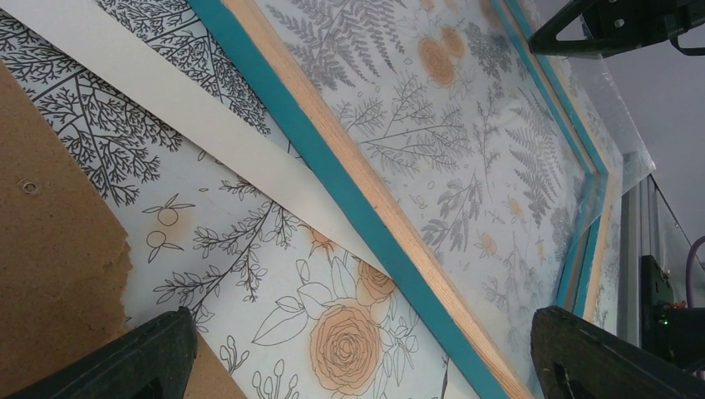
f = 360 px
L/R of the board seen at (51,250) w.r.t. gripper: Left
estimated depth of the board seen at (51,250): 10 centimeters
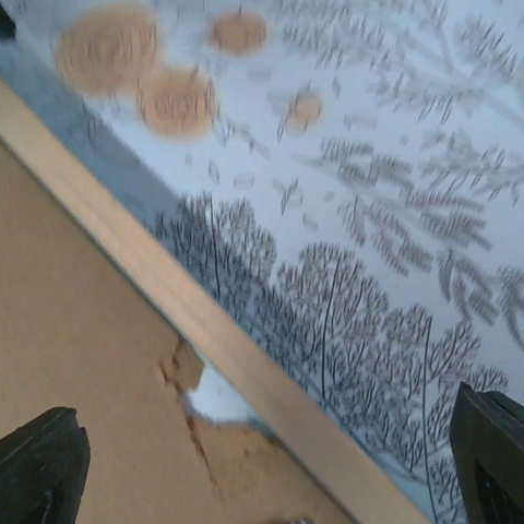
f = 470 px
L/R of the board seen at (229,329) w.r.t. gripper: Left
estimated depth of the board seen at (229,329): 15 centimeters
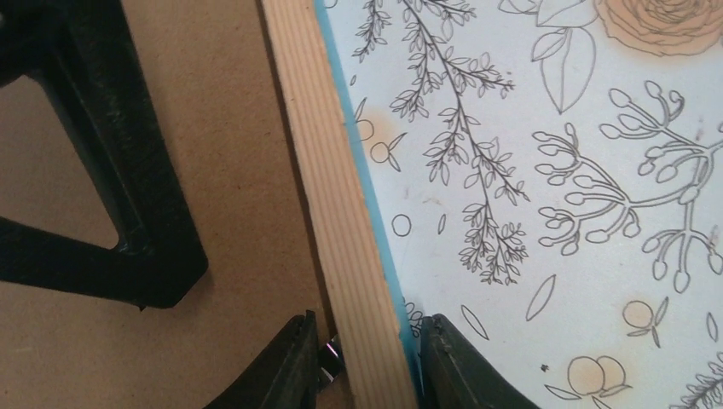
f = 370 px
L/R of the light wood rail w.r.t. gripper: Left
estimated depth of the light wood rail: 10 centimeters
